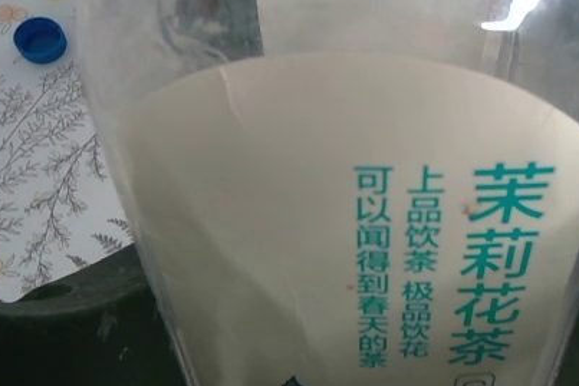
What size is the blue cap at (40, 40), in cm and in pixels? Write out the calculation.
Physical span ~ 3.3 cm
Edges: (40, 17), (40, 63)
Span in the image = 63 - 17 = 46 px
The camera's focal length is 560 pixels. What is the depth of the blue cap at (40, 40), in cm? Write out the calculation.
Distance from the camera = focal length * physical span / span in the image = 560 * 3.3 / 46 = 40.2 cm
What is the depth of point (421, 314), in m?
0.063
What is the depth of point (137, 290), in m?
0.075
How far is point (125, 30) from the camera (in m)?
0.061
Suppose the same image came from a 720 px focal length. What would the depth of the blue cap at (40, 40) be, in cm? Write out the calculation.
Distance from the camera = focal length * physical span / span in the image = 720 * 3.3 / 46 = 51.7 cm
